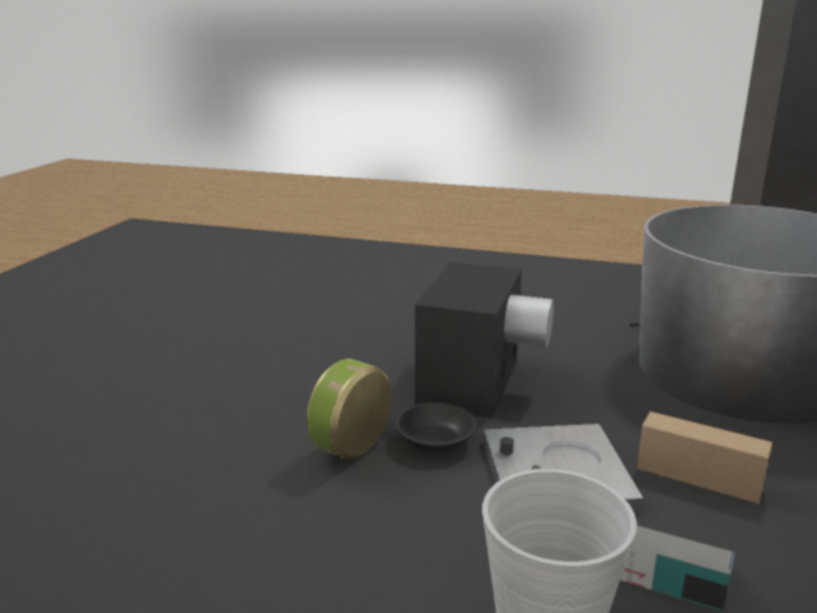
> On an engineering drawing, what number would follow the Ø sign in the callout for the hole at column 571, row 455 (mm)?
50
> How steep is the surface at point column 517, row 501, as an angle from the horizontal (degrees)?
82
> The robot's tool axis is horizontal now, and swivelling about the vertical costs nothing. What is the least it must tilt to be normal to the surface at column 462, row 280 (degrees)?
90
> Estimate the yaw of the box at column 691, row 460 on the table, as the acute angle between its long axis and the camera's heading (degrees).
60
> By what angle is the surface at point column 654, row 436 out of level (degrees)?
89
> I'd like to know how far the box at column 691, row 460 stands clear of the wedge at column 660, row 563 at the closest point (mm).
85
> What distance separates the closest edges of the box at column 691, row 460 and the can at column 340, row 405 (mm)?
222
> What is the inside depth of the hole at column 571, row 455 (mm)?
5
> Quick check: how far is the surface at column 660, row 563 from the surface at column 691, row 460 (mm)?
139
